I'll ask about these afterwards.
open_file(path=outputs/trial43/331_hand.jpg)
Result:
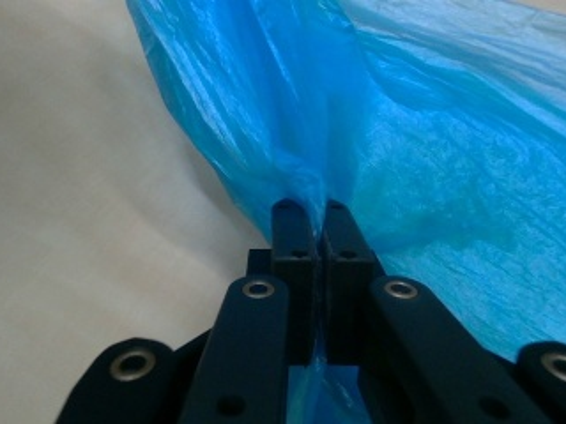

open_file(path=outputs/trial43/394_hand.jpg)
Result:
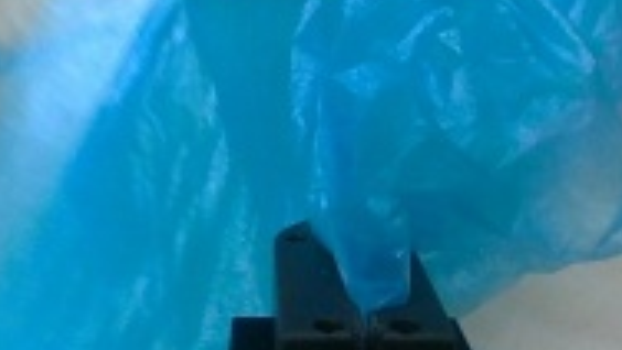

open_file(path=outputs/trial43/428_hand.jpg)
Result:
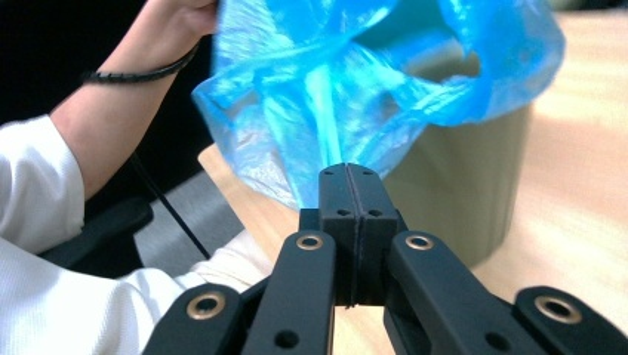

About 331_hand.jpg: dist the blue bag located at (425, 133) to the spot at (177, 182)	8.2 cm.
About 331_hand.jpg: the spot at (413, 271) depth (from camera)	9.7 cm.
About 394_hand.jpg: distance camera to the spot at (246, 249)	16.3 cm.
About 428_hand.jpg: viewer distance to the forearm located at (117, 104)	34.5 cm.
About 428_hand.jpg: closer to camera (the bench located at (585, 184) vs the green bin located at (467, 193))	The green bin.
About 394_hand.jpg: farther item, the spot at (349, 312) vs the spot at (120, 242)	The spot at (120, 242).
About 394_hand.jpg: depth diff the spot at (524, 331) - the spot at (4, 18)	-7.2 cm.
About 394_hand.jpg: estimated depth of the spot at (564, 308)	16.2 cm.
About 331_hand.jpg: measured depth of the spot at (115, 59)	16.4 cm.
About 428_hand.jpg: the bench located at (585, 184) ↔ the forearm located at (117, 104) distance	46.5 cm.
